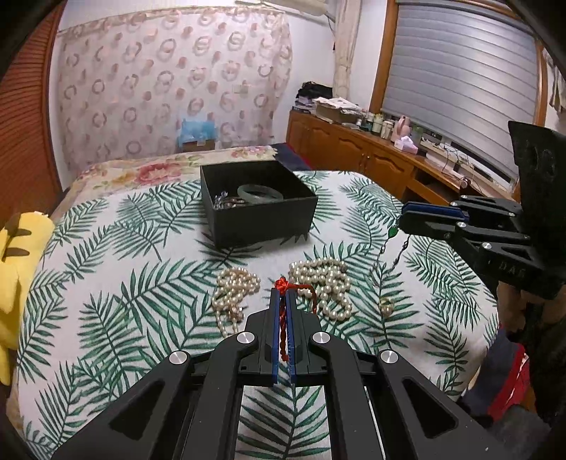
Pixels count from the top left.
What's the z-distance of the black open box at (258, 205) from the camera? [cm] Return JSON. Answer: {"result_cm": 23.0}
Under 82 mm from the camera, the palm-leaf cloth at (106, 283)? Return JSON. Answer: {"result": false}
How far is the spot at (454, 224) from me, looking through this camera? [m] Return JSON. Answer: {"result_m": 0.123}
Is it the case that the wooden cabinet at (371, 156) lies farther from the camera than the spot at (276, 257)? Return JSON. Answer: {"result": true}
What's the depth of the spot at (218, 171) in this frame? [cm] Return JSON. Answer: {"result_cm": 30.6}
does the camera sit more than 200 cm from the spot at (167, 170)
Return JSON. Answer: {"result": false}
